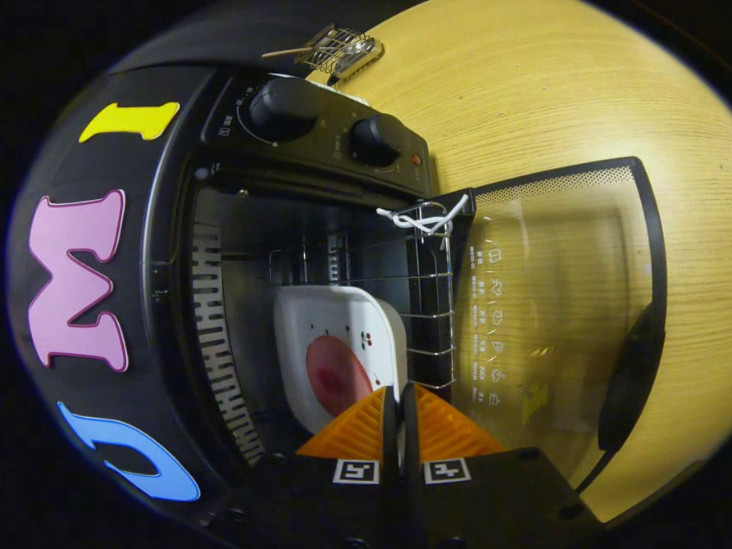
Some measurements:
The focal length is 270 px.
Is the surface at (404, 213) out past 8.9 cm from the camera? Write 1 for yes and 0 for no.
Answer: 1
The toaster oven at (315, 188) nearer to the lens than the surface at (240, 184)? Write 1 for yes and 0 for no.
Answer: 0
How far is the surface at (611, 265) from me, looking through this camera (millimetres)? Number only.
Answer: 116
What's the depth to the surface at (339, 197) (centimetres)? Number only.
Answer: 13.9
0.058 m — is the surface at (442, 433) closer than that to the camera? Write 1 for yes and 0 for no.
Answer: 0
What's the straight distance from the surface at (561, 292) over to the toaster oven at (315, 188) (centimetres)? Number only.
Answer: 16.6
